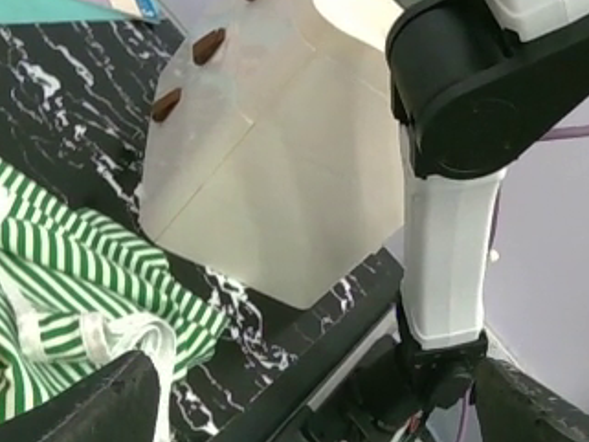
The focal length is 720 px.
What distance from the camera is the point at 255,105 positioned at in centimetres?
54.9

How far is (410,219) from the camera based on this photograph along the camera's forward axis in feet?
1.576

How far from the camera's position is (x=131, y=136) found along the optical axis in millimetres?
710

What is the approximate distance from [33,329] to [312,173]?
264 mm

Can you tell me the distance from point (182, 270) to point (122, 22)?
34.7cm

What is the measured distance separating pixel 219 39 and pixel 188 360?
296mm

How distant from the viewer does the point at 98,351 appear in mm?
407

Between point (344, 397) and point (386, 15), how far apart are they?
0.337 meters

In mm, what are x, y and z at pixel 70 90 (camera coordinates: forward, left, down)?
(696, 211, -122)

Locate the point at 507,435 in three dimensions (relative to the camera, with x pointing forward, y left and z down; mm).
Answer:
(123, -38, 38)

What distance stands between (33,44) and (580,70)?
0.531 m

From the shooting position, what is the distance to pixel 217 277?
656 millimetres

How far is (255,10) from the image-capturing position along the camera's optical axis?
1.989ft

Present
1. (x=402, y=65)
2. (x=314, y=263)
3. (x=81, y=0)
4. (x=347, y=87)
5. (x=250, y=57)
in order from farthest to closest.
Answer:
(x=81, y=0) > (x=314, y=263) > (x=250, y=57) > (x=347, y=87) > (x=402, y=65)

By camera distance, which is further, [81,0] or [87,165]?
[81,0]

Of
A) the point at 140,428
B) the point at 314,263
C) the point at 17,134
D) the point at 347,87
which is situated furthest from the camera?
the point at 314,263

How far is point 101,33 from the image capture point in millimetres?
790

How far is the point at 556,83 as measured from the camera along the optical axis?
1.191 feet

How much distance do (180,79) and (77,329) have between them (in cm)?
36.4

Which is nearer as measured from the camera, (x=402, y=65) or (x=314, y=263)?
(x=402, y=65)

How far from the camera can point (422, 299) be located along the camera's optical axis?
0.520 metres

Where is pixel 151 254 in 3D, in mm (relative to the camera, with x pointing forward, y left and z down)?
(574, 113, 27)

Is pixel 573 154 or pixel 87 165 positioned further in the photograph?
pixel 573 154
